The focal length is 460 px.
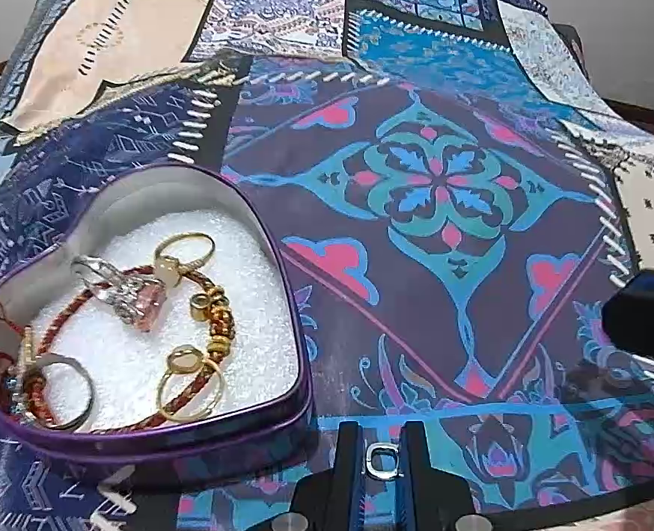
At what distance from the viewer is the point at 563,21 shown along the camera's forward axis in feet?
4.32

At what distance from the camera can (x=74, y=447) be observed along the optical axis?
93mm

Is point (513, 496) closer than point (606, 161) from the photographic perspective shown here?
Yes

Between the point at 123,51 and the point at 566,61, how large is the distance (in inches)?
22.37

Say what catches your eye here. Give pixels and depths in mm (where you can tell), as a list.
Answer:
- heart-shaped tin (233, 430): 95 mm
- beaded bracelet (215, 318)
- quilt (444, 199): 185 mm
- small square silver ring (383, 461)

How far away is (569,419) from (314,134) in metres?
0.16

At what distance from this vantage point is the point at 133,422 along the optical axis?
0.10 m

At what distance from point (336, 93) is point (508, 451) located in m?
0.18

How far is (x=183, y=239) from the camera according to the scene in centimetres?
13.8

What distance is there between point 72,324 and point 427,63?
449 millimetres

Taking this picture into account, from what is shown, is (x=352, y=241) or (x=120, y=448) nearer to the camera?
(x=120, y=448)

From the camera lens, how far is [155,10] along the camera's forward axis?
45.1 cm

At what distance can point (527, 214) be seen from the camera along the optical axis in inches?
7.28

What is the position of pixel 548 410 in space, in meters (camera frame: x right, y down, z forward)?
(0.074, 0.048, 0.135)

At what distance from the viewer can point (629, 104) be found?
5.264ft

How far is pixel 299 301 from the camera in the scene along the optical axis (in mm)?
153

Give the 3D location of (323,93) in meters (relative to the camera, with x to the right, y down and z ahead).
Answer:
(-0.004, -0.090, 0.228)

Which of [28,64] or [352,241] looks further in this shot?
[28,64]
